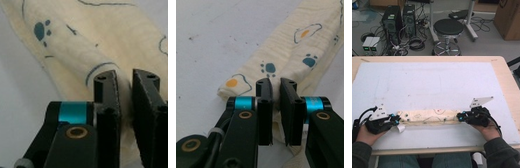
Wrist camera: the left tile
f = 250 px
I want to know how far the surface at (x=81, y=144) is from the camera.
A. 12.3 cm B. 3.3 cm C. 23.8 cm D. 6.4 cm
D.
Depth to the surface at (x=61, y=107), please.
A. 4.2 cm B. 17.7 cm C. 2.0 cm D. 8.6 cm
D.
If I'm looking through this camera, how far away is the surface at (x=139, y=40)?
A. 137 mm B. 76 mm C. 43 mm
A.
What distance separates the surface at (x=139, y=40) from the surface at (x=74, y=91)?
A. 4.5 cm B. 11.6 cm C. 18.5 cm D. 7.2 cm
A.
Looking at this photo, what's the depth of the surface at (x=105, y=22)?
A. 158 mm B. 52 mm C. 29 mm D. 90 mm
A.
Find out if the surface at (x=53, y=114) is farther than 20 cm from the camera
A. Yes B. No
B.
